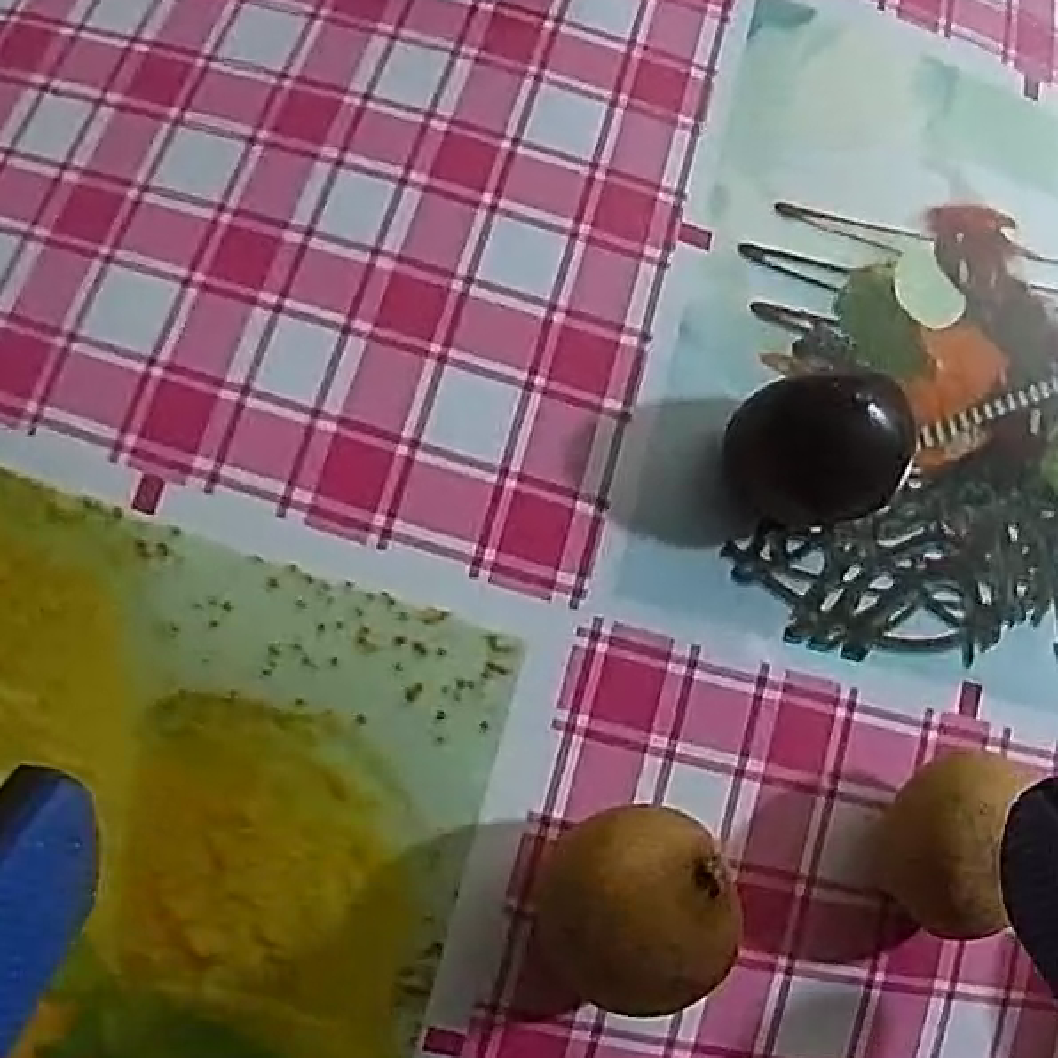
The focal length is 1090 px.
<question>If you ran np.fliplr on the photo, which side would the dark fruit @ (x=812, y=451) appear on, left or right?</question>
<answer>Left.</answer>
<question>After flipping this image so left swaps with right, is the dark fruit @ (x=812, y=451) on the right or left?</question>
<answer>Left.</answer>
